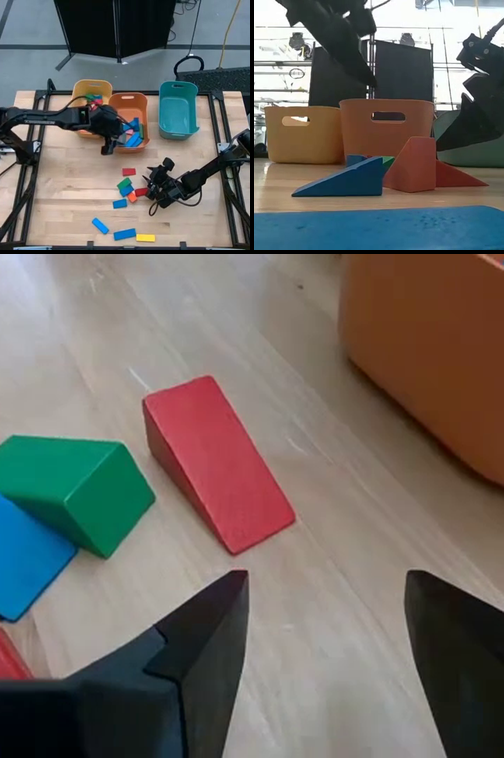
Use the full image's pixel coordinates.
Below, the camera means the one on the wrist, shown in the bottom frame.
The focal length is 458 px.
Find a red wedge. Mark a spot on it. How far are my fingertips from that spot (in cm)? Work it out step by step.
Where the fingertips would meet: pixel (329, 586), depth ≈ 10.9 cm
Red wedge: pixel (214, 463), depth ≈ 16.2 cm
Forward = object depth - fingertip depth = 16.2 - 10.9 = 5.3 cm
Right of the fingertips ≈ -3.6 cm
Down from the fingertips ≈ -3.4 cm
Straight-line distance = sqrt(forward^2 + right^2 + down^2) = sqrt(5.3^2 + (-3.6)^2 + (-3.4)^2) = 7.3 cm
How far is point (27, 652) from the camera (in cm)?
12.8
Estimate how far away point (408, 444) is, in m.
0.20
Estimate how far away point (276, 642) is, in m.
0.14
